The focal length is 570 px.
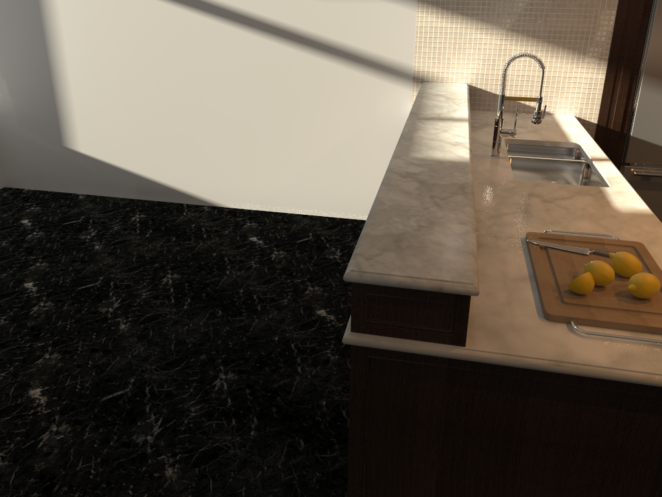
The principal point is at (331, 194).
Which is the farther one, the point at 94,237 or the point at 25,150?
the point at 25,150

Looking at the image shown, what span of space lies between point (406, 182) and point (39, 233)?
3251 mm

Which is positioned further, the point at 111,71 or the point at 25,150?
the point at 25,150

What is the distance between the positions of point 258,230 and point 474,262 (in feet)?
9.72

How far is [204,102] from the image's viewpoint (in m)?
4.42

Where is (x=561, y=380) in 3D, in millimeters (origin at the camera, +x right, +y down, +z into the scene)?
(571, 461, 1414)

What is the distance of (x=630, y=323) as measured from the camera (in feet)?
4.89

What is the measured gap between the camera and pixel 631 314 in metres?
1.55

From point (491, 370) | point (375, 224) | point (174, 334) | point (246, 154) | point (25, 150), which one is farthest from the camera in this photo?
point (25, 150)

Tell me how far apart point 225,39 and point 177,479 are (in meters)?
3.03

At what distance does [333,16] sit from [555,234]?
2534 millimetres

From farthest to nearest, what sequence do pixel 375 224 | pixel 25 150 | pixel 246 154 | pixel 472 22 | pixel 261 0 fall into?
pixel 25 150 → pixel 246 154 → pixel 261 0 → pixel 472 22 → pixel 375 224

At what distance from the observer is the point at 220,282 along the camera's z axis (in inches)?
139

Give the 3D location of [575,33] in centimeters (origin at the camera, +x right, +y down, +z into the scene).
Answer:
(159, -104, 370)

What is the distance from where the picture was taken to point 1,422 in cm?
241

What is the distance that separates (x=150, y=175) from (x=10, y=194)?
51.2 inches

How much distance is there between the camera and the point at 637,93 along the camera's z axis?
375 cm

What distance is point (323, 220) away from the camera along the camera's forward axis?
14.6 feet

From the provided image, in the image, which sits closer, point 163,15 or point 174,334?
point 174,334

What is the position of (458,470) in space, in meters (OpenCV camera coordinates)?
(0.36, 0.77, 1.59)

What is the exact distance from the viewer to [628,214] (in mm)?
2243

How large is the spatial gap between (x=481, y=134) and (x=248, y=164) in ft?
6.31

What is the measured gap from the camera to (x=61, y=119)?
15.6 ft
